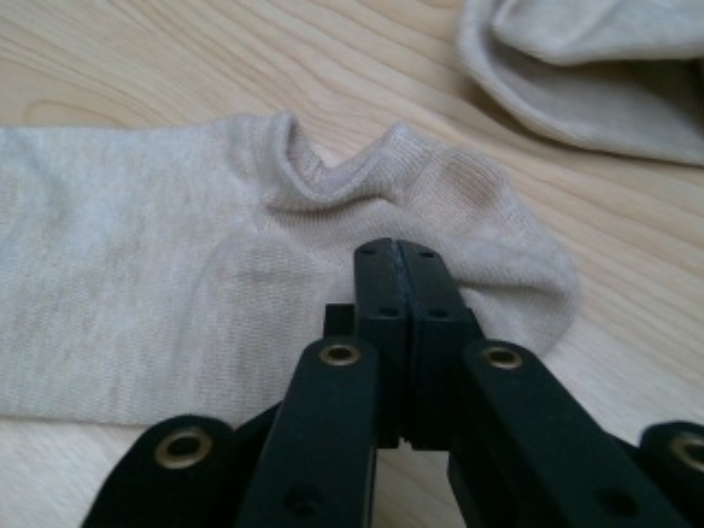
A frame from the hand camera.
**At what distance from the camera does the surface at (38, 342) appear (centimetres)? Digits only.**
9.2

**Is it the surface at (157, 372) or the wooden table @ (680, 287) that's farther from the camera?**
wooden table @ (680, 287)

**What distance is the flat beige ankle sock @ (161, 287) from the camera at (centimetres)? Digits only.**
9.8

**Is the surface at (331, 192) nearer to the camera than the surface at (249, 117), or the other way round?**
surface at (331, 192)

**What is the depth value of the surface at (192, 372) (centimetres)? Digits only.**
9.0

